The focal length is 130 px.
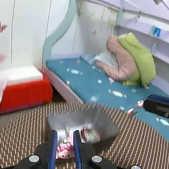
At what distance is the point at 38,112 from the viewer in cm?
35.6

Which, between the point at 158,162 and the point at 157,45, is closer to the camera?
the point at 158,162

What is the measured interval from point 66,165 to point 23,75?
3.781 ft

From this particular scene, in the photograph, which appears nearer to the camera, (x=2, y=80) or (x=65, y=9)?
(x=2, y=80)

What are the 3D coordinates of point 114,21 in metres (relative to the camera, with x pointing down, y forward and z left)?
(-1.020, 1.886, -0.507)

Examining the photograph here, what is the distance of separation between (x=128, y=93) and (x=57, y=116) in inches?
42.19

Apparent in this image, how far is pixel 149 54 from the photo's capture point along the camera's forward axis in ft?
4.480

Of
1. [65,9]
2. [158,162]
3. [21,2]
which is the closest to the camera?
[158,162]

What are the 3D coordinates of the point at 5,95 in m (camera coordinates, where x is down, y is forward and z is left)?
(0.090, 1.028, 0.723)

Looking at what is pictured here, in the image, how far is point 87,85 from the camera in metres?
1.177

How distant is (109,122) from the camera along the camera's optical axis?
0.963 ft

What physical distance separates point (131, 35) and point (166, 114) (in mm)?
1475

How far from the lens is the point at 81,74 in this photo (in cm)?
136.0

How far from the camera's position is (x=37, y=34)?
1.313 metres

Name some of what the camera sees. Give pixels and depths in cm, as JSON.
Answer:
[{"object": "bow charm", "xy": [64, 152], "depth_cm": 11.0}]

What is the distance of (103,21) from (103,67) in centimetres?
76.6

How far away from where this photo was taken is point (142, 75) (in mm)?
1321

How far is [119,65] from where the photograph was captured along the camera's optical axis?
1393mm
